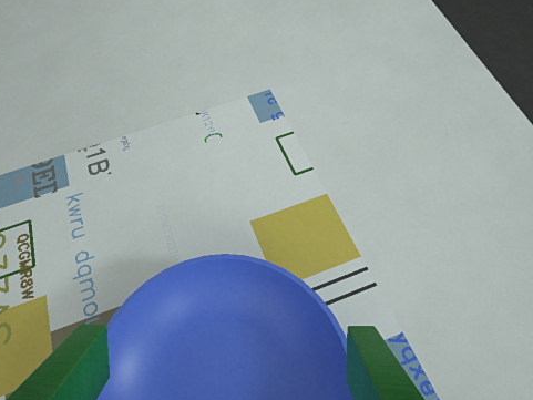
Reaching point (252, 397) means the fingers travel 1 centimetre to the right, 7 centimetres down and 7 centimetres forward.
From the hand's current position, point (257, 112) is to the right.
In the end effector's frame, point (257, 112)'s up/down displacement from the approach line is 9 centimetres up.
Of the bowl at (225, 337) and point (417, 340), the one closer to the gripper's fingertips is the bowl at (225, 337).
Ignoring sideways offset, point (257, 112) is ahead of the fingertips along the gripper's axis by 20 centimetres.
